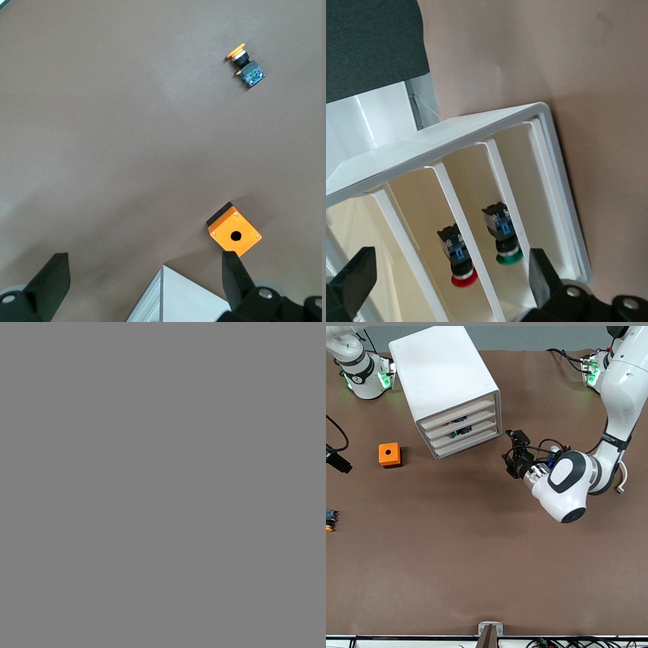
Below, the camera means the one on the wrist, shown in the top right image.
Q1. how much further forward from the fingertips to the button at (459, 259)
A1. 17.5 centimetres

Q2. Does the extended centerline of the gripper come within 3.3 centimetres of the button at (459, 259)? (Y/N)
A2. N

